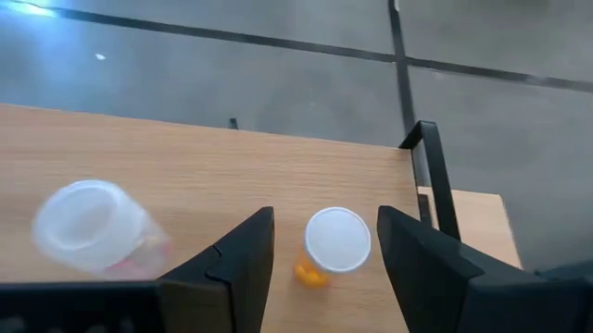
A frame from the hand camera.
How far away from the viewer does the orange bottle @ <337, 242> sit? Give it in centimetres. Around 11.5 centimetres.
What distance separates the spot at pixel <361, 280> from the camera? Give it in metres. Around 0.168 metres.
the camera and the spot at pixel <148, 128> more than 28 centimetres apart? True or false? False.
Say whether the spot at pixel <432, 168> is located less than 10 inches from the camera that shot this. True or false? True.
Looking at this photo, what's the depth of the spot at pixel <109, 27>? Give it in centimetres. Around 144.0 centimetres.
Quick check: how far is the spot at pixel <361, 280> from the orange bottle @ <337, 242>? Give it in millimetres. Around 67 millimetres.
